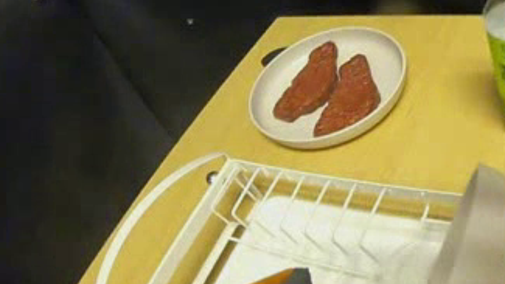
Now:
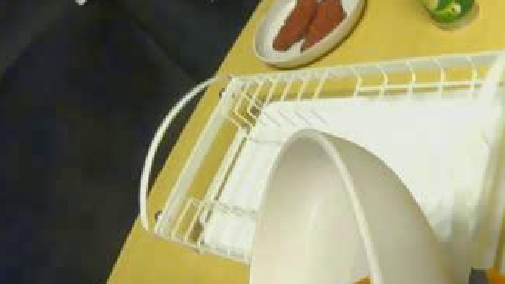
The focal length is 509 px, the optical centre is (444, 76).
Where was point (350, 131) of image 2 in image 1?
[399, 269]
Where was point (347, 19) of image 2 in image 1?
[383, 101]
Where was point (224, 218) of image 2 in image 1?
out of view
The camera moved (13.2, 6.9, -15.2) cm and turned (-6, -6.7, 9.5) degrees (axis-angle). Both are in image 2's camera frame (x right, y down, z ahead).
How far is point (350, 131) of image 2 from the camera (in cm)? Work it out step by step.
Match in image 1: (399, 269)
Lens distortion: too large to triangulate
Depth ~ 56.3 cm
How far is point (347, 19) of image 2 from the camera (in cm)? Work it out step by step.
Match in image 1: (383, 101)
Lens distortion: too large to triangulate
Depth ~ 69.3 cm
